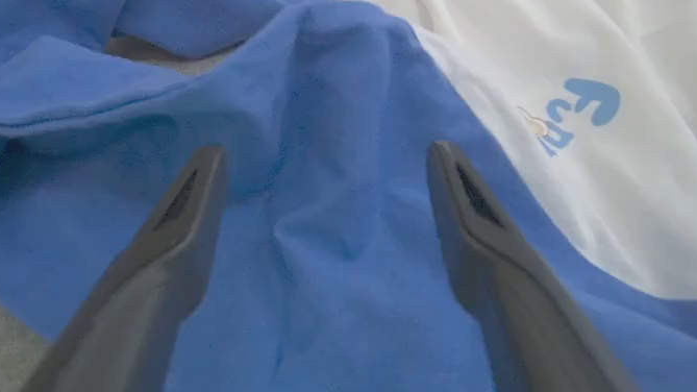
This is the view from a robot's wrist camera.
[request] Does point x=245, y=115 lie beyond 0.29 metres of the camera? True or false?
[reply] False.
[request] distance from camera to point x=677, y=294? Answer in a sentence.
[reply] It's 0.151 metres away.
[request] What distance is point x=55, y=86 from the camera at? Answer in a sentence.
[reply] The camera is 0.129 metres from point x=55, y=86.
[request] Out of point x=566, y=93 and point x=238, y=387, which is closer in? Answer in a sentence.
[reply] It looks like point x=238, y=387 is nearer.
[request] how far away is point x=86, y=324 from the camera in this shot
Tell me briefly.
[reply] Maybe 0.066 metres.
